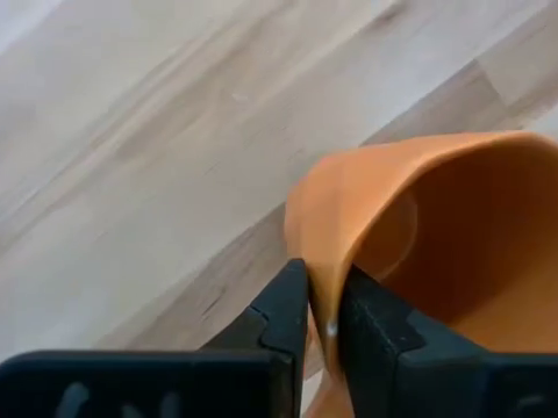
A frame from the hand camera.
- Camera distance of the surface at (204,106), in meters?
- 0.181 meters.
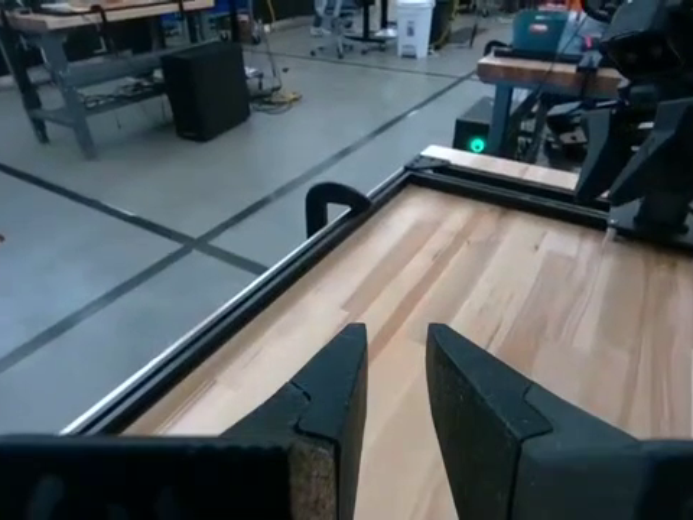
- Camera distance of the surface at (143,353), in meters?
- 1.658 meters.
